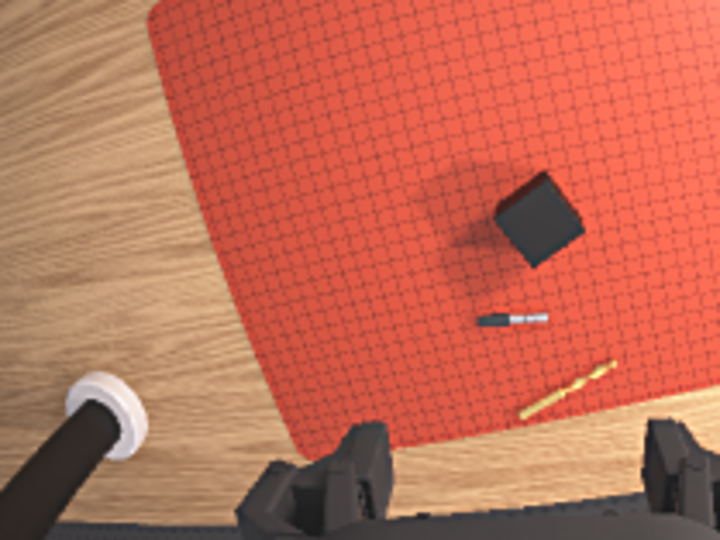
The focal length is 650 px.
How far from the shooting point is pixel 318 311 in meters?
0.528

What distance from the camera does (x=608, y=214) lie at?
0.446 m

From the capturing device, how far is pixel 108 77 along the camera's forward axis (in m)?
0.509

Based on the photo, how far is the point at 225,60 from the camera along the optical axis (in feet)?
1.572

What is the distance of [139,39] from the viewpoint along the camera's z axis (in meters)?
0.492

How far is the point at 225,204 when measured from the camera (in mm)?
518

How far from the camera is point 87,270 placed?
57.6 cm

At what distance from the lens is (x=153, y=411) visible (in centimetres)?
61.1

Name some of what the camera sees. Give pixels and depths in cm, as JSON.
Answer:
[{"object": "block", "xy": [539, 218], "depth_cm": 41.6}, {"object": "plug", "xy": [508, 318], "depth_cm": 48.2}]
